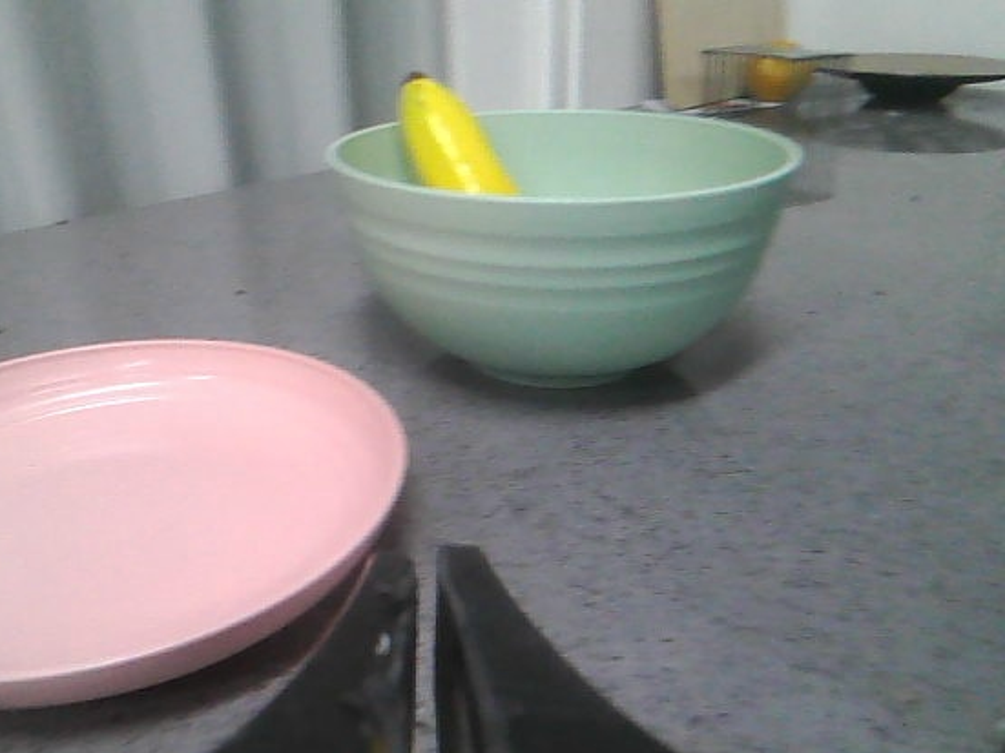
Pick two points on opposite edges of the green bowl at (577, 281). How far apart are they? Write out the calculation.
True size: about 15.8 cm
Opposite edges: (360, 247), (765, 247)
Apparent size = 765 - 360 = 405 px
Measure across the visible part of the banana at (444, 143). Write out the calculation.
True size: about 3.8 cm
Opposite edges: (412, 163), (478, 124)
Apparent size = sqrt((478 - 412)^2 + (163 - 124)^2) = 77 px
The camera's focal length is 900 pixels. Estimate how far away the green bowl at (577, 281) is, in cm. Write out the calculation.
Distance from the camera = focal length * true size / apparent size = 900 * 15.8 / 405 = 35.1 cm
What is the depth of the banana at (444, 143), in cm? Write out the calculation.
Distance from the camera = focal length * true size / apparent size = 900 * 3.8 / 77 = 44.4 cm
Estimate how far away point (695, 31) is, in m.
1.071
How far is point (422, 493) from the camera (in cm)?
32.5
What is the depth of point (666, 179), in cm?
46.0
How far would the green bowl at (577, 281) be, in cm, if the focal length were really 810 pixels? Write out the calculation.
Distance from the camera = focal length * true size / apparent size = 810 * 15.8 / 405 = 31.6 cm
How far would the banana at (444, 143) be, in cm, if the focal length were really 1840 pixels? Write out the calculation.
Distance from the camera = focal length * true size / apparent size = 1840 * 3.8 / 77 = 90.8 cm
